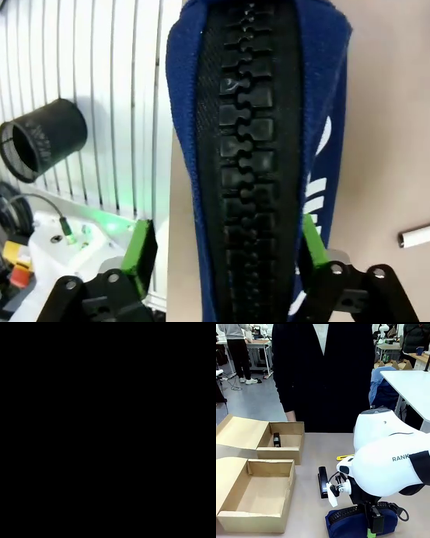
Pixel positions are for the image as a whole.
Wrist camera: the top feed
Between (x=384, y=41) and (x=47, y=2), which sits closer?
(x=384, y=41)

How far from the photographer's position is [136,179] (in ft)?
1.212

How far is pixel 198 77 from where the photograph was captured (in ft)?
0.233

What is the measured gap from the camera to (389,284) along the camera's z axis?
83 millimetres

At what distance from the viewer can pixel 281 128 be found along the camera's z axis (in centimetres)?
6.7

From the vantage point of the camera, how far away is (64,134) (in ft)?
1.047

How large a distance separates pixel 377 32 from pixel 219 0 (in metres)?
0.092

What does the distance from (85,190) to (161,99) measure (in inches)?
7.79

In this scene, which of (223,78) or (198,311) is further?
(198,311)

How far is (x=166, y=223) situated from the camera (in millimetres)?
392

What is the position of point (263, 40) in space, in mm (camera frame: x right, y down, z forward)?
(12, -31, 67)

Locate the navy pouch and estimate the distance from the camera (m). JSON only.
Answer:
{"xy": [261, 120], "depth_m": 0.068}

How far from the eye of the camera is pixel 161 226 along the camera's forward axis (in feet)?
1.299

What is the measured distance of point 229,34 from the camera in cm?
6.9

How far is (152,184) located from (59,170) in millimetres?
167

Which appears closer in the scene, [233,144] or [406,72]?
[233,144]

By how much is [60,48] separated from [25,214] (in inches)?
13.17

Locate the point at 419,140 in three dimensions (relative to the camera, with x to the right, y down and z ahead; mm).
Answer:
(116, -11, 131)
